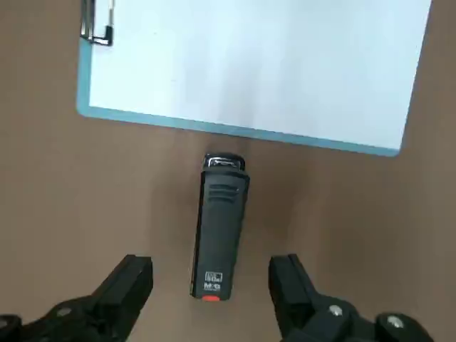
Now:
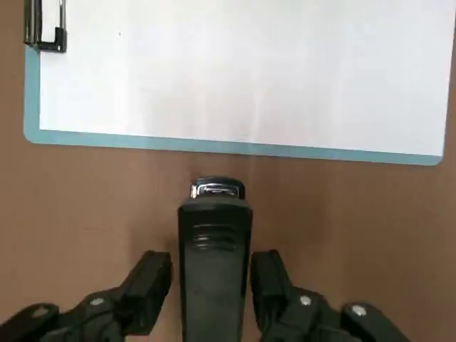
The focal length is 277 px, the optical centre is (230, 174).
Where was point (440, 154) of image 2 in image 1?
[398, 148]
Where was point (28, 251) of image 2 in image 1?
[77, 200]
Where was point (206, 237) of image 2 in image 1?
[218, 195]
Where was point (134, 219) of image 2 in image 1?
[159, 181]
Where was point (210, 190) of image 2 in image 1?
[219, 162]
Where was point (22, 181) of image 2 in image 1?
[74, 145]
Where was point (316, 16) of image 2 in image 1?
[313, 31]
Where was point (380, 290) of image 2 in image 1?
[340, 247]
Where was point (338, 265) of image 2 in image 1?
[311, 226]
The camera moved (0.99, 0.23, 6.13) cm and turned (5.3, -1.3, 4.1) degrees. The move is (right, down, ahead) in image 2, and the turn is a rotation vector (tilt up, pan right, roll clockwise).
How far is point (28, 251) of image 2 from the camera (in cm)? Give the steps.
Match in image 1: (77, 200)
Lens distortion: small
Corrected for the turn = (77, 200) rotated by (-5.3, 1.3, -4.1) degrees = (86, 236)
Disparity in x = 86 − 28 = 58 px
Pixels from centre = 86 − 230 = -144 px
Depth = (focal length × move right − pixels from centre × move ahead) / disparity = (277 × 0.99 − (-144) × 6.13) / 58 = (274.23 − (-882.72)) / 58 = 1156.95 / 58 = 19.9 cm
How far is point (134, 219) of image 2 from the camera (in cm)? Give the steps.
Match in image 1: (159, 181)
Lens distortion: small
Corrected for the turn = (159, 181) rotated by (-5.3, 1.3, -4.1) degrees = (167, 212)
Disparity in x = 167 − 134 = 33 px
Pixels from centre = 167 − 230 = -63 px
Depth = (focal length × move right − pixels from centre × move ahead) / disparity = (277 × 0.99 − (-63) × 6.13) / 33 = (274.23 − (-386.19)) / 33 = 660.42 / 33 = 20.0 cm
